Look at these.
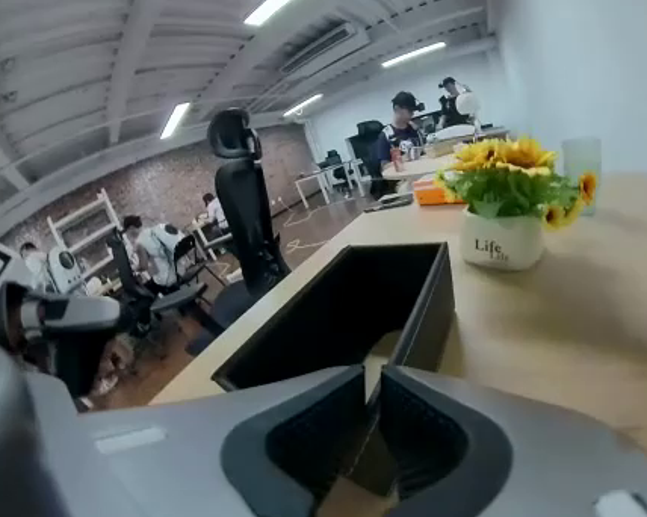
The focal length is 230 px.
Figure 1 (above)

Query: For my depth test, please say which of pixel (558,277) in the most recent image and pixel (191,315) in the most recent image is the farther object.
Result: pixel (191,315) in the most recent image
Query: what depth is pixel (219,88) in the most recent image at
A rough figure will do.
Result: approximately 3408mm
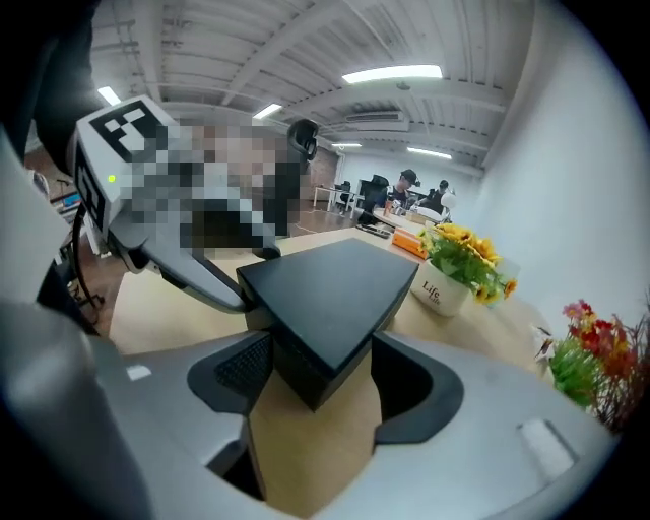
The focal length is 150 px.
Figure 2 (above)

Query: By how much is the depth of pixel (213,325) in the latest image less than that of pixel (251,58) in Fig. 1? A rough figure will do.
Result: 2659mm
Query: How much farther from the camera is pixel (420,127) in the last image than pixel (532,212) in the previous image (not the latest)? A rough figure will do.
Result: 2721mm
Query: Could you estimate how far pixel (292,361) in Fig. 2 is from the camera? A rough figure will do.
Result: approximately 93mm
